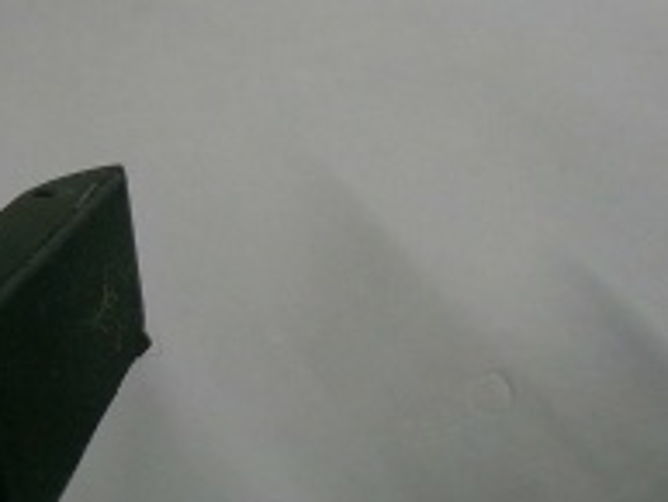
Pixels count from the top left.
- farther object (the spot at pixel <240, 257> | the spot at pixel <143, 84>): spot at pixel <143, 84>
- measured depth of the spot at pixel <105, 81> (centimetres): 17.3
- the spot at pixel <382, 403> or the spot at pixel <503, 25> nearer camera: spot at pixel <382, 403>
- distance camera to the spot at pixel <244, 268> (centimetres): 14.2
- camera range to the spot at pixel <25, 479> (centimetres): 7.6
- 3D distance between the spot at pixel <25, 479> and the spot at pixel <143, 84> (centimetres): 11.1
